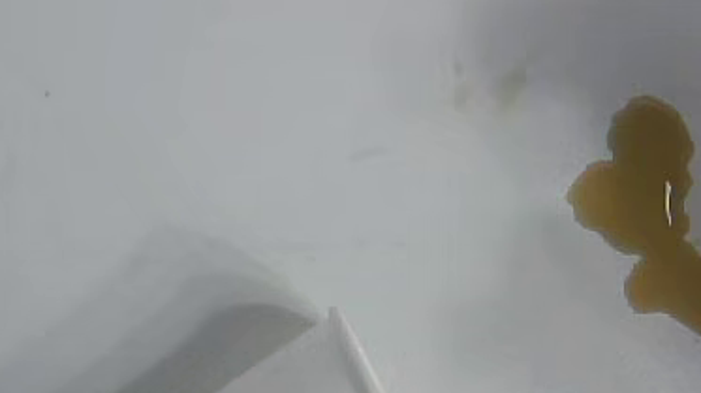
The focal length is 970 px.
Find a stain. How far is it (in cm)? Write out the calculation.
Pixel: (630, 198)
Opposite edges: (611, 124), (698, 334)
Span in the image = √((698 − 611)² + (334 − 124)²) = 227 px
Actual span ≈ 7.2 cm
Depth = focal length × actual span / span in the image = 970 × 7.2 / 227 = 30.8 cm
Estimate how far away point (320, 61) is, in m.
0.270
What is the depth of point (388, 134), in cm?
27.7
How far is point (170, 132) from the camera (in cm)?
26.1
